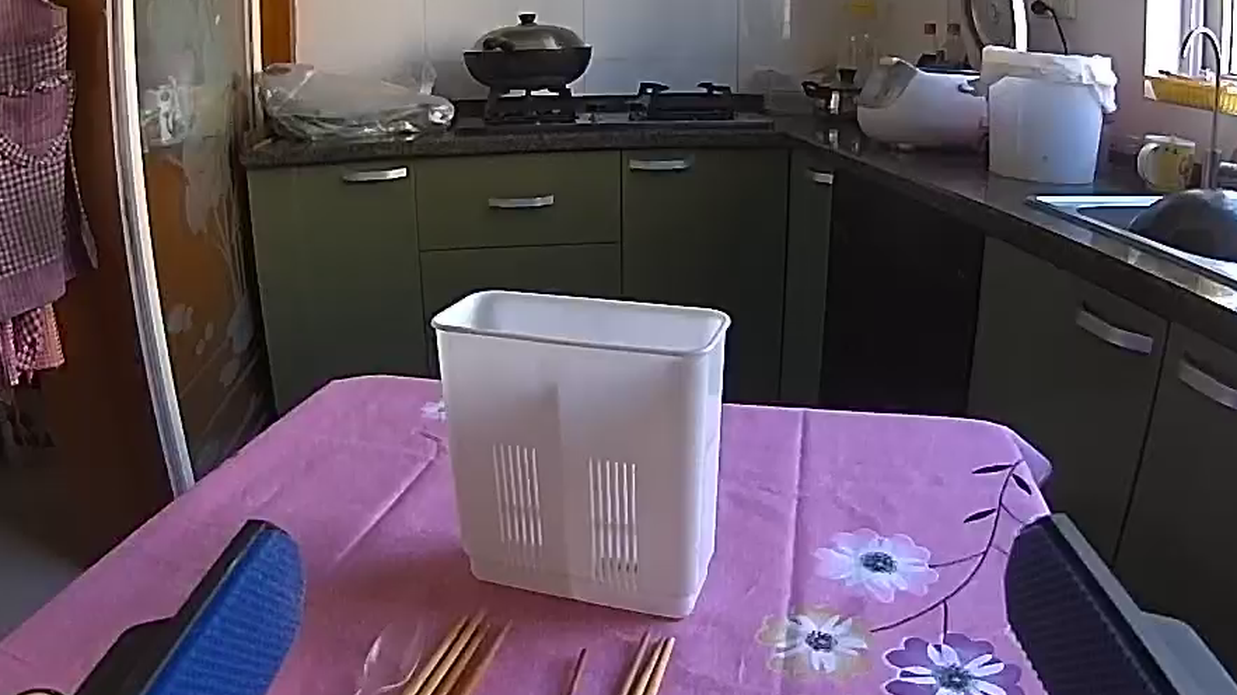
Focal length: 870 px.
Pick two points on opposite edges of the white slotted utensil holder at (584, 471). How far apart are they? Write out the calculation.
Real span ≈ 16.6 cm
Edge pixels: (562, 597), (583, 296)
Apparent span = √((583 - 562)² + (597 - 296)²) = 302 px
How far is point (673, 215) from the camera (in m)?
2.01
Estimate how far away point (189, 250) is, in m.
1.54
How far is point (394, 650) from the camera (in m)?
0.41
